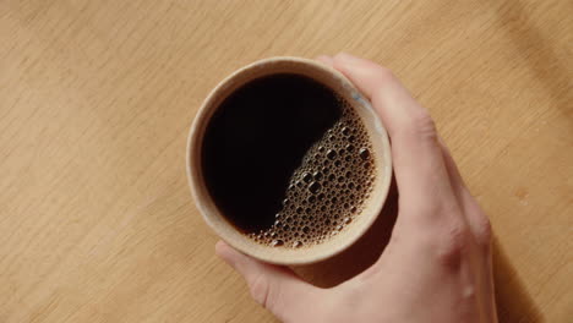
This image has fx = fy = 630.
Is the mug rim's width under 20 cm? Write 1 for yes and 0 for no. 1
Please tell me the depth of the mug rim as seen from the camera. 25.2 cm.
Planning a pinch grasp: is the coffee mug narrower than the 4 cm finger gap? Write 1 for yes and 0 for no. 0
